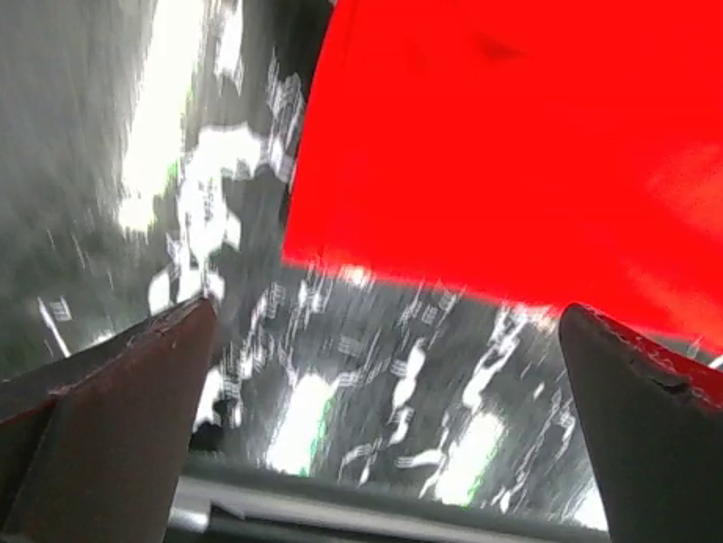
how far away is the spot at (309, 167) from the camera in this shot
Give it in cm. Digits only.
22.3
Give an estimate of the distance between the spot at (458, 422) and the spot at (675, 459). Give it in cm. Digits only.
21.1
camera to the spot at (675, 459) distance pls
Give it in cm. Digits only.
9.0
Depth to the spot at (676, 491), please. Give it in cm. Digits only.
8.9
I'm wondering how far the spot at (643, 32) is from the spot at (483, 195). Give it in cm. Digits only.
8.0
Need depth of the spot at (643, 32) from the camera. Give it in cm. Digits only.
20.3
